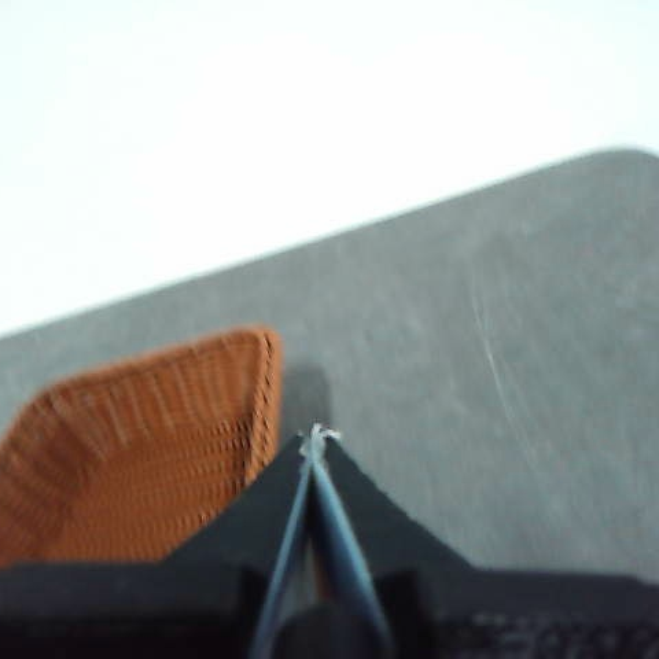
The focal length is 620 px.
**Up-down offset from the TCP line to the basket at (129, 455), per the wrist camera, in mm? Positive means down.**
181

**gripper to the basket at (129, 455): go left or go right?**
left

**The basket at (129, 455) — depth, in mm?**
457

